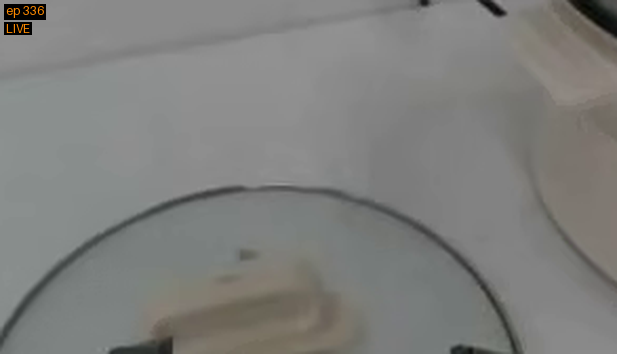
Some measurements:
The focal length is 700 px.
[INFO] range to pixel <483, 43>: 612 millimeters
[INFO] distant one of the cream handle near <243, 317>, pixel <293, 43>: Pixel <293, 43>
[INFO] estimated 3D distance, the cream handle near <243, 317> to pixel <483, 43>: 387 millimeters
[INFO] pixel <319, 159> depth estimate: 493 millimeters
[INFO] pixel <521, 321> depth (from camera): 377 millimeters
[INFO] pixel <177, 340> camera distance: 322 millimeters
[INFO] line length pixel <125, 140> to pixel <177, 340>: 235 millimeters
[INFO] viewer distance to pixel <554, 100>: 321 millimeters
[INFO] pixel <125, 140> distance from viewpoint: 519 millimeters
